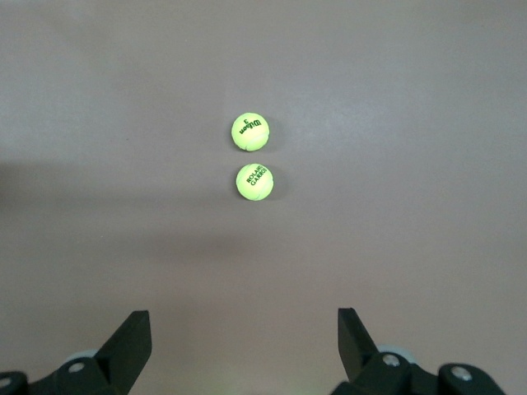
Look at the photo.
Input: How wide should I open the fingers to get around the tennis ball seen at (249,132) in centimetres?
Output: 6.6
